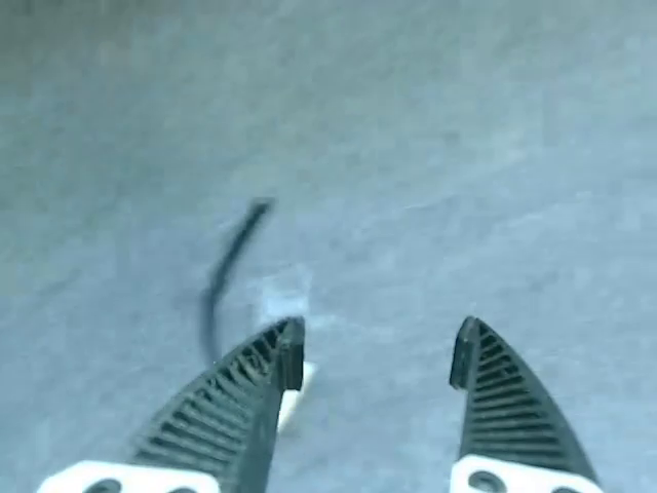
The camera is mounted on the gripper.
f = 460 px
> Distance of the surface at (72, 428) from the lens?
0.315 m
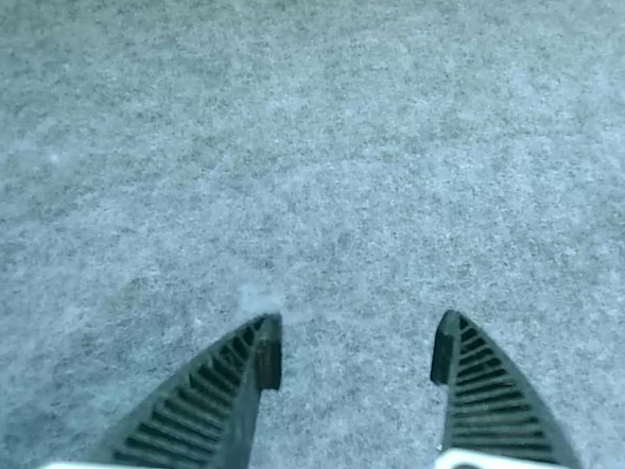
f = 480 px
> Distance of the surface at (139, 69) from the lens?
0.207 m
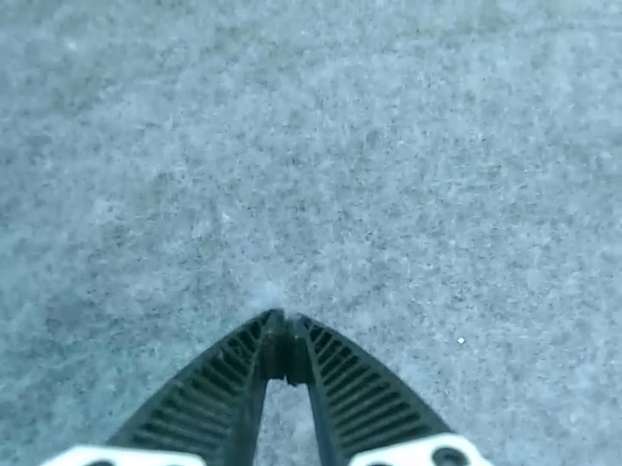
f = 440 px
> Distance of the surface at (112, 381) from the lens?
0.136 m
